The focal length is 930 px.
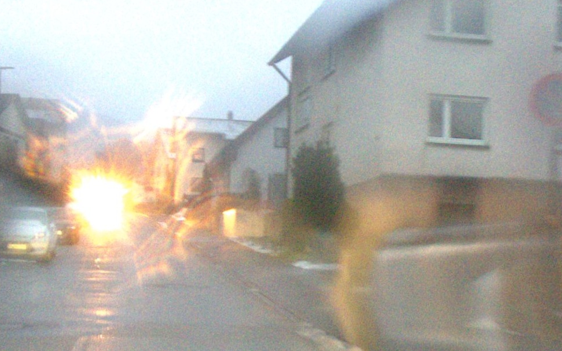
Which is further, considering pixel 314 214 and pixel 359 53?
pixel 359 53

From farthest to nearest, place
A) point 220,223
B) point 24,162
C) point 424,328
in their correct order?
point 24,162 > point 220,223 > point 424,328

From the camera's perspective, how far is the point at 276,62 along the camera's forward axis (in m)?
38.9

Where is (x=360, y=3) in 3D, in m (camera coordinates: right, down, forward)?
(2.50, -5.19, 29.78)

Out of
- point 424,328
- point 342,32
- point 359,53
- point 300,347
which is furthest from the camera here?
point 342,32

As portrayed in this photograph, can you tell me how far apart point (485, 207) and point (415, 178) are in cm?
226

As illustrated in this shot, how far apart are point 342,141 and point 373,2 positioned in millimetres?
4865

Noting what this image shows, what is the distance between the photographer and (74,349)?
10.6m

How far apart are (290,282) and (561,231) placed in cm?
1068

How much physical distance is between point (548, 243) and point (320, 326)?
53.3ft

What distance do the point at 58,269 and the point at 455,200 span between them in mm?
11380

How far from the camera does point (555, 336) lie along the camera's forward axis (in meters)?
10.8

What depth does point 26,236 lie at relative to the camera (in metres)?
26.0

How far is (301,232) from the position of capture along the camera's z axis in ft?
88.3

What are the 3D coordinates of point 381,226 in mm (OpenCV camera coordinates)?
(2839, 1367, 26333)

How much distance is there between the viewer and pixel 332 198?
2685 cm

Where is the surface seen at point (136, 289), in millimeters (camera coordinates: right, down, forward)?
(-2834, 2153, 18305)

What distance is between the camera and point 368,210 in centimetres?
2756

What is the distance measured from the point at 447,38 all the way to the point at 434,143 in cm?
297

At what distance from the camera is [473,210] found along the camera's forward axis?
27053mm

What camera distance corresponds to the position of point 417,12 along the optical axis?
89.0 feet

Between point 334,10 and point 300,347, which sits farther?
point 334,10

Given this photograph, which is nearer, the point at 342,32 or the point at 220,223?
the point at 342,32
